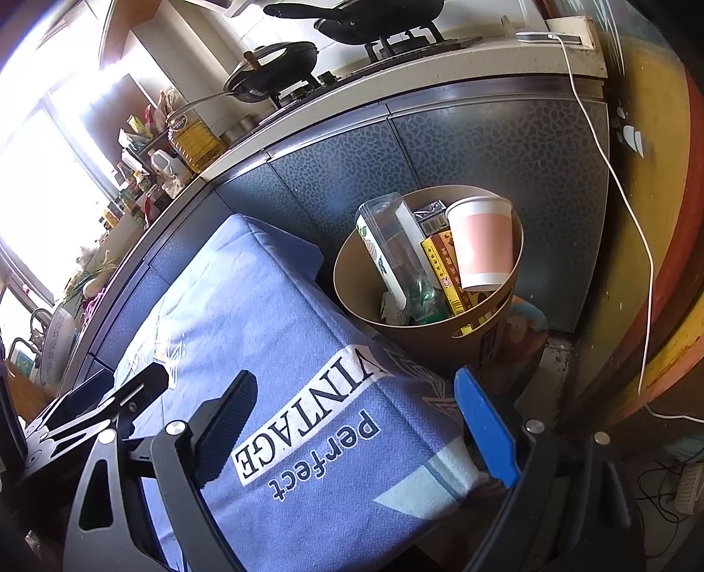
Input: Depth reading at pixel (254, 246) (centimetres)? Round it.
Output: 36 cm
Input: Which is closer to where the photo was taken from, pixel (375, 452) or the cup at (482, 242)?
Output: Pixel (375, 452)
Input: Could you figure out which of the small dark pack at (430, 219) and pixel (163, 312) is farther away?
Output: Pixel (163, 312)
